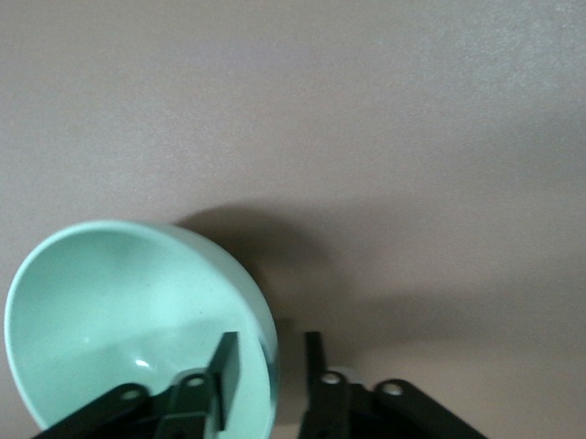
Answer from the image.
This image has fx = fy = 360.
Query: how far away is the green bowl at (x=119, y=312) from the camera in this shot
Result: 18.3 cm
Query: What distance is there between the green bowl at (x=119, y=312) and the point at (x=344, y=328)?
Result: 11.9 cm
Query: Determine whether the point at (x=152, y=234) is located at a distance greater than 30 cm from the camera. (yes/no)
Result: No
Query: camera to the point at (x=77, y=126) distance pls
Result: 20.1 cm
Query: What's the distance between the point at (x=184, y=95) and the point at (x=265, y=367)?
Result: 13.9 cm
Query: Estimate, in the real 3D scene, the distance from the point at (x=135, y=48) to the point at (x=534, y=107).
Result: 19.5 cm
Query: Depth of the point at (x=265, y=367) from the viewer?
Result: 14.0 cm
